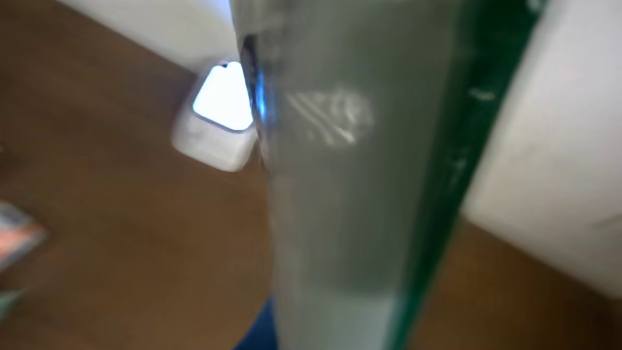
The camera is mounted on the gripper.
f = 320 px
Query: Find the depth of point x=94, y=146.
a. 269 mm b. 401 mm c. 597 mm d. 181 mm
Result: b
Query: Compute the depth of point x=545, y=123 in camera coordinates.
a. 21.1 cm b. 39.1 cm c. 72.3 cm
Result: b
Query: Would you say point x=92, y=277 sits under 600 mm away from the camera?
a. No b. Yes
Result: b
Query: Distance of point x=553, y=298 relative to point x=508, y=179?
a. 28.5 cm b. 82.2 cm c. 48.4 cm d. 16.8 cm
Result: a
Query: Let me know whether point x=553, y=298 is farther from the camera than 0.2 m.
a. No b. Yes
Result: b
